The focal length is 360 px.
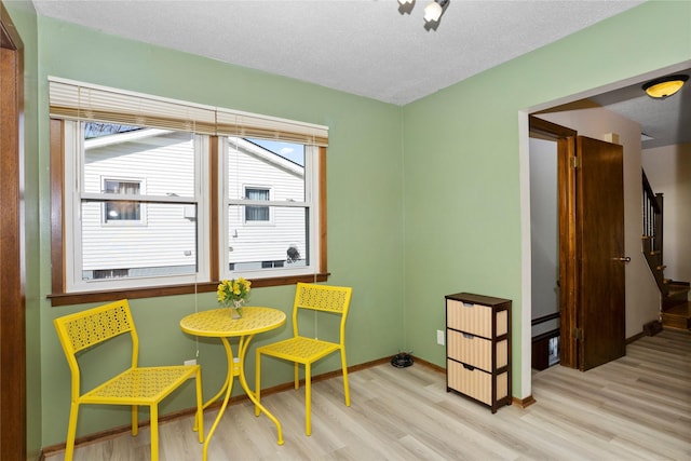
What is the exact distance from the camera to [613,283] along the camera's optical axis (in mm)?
3639

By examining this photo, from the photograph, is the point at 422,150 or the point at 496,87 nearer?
the point at 496,87

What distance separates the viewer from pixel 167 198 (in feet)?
8.36

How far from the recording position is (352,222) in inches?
134

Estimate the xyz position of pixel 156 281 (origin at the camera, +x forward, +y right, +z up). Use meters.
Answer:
(2.51, -1.31, -0.35)

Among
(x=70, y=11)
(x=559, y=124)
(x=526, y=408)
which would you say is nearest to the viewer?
(x=70, y=11)

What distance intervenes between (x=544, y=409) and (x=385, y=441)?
1.26m

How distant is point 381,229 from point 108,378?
247 centimetres

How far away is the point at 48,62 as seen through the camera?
7.12 ft

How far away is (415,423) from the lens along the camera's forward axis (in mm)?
2471

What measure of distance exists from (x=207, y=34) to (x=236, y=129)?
647 millimetres

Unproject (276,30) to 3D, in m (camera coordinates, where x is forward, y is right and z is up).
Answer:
(2.30, -0.44, 1.27)

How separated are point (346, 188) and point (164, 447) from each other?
2.34 metres

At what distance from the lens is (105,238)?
2373 mm

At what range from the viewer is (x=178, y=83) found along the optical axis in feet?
8.44

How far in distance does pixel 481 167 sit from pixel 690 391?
2.42 meters

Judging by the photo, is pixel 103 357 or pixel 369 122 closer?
pixel 103 357

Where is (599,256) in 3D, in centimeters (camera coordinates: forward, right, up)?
(348, 245, -25)

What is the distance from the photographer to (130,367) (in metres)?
2.38

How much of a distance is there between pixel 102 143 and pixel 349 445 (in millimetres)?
2497

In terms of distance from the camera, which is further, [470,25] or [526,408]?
[526,408]

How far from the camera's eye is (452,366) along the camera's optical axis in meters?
2.92

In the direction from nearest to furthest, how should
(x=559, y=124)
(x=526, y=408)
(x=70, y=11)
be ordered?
(x=70, y=11) → (x=526, y=408) → (x=559, y=124)
